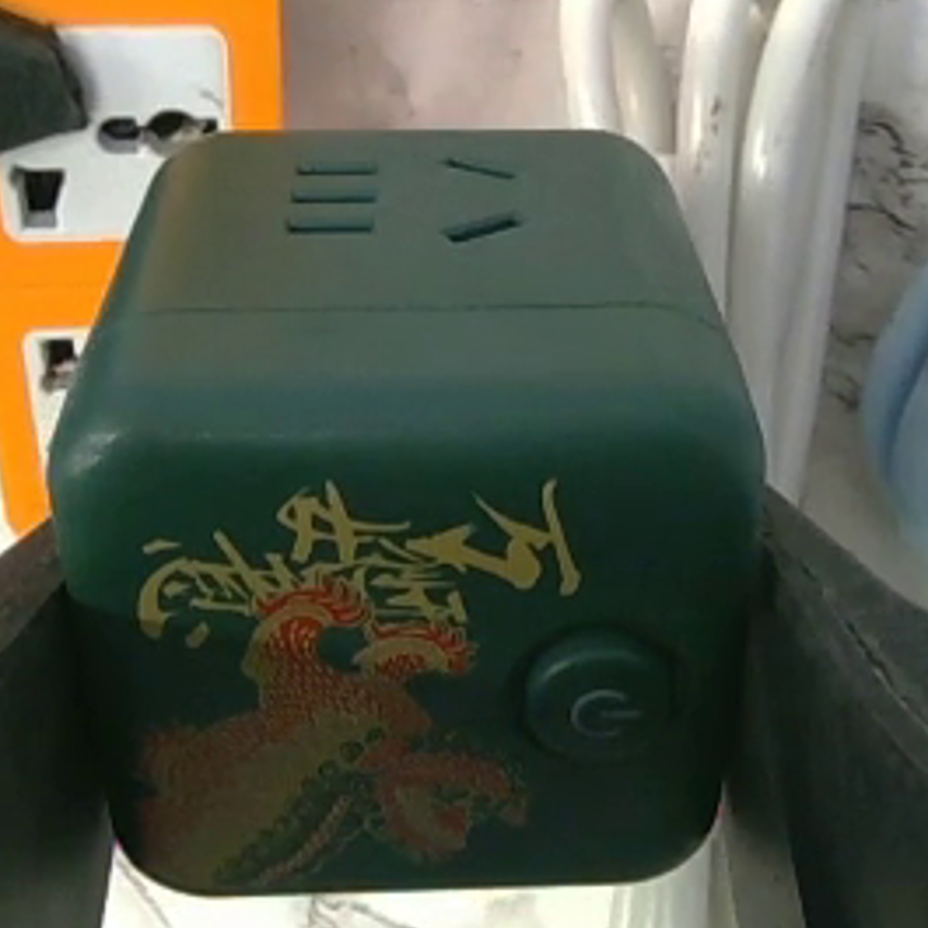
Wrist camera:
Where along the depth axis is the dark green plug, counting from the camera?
4.0 inches
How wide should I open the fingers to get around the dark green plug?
2.1 inches
